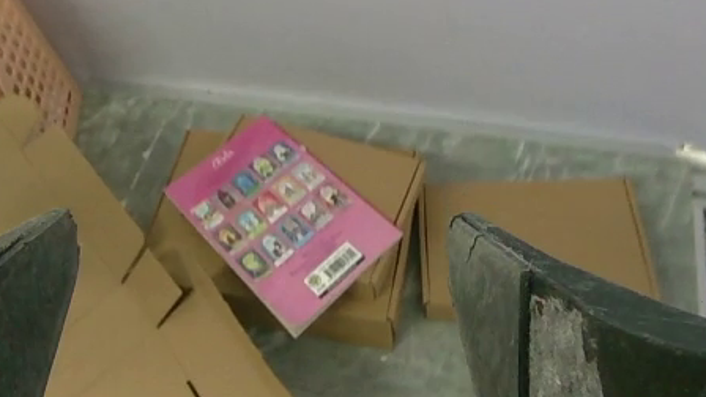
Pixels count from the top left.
Query: If the gripper fingers can only open to 6.4 cm, is the pink booklet too wide to fit between them?
Result: Yes.
Query: The cardboard at (x=358, y=320) is where the box at (x=579, y=221) has to end up. Which way does it move, left or right?
Result: Left.
Query: quick one: does the pink booklet move right or left to get to the box at (x=579, y=221)?
Result: Right.
Query: To reach the cardboard at (x=358, y=320), which vertical direction in the picture must the box at (x=579, y=221) travel?
Result: Down.
Query: with the pink booklet as reference, is the cardboard at (x=358, y=320) up or down in the image
Result: Down.
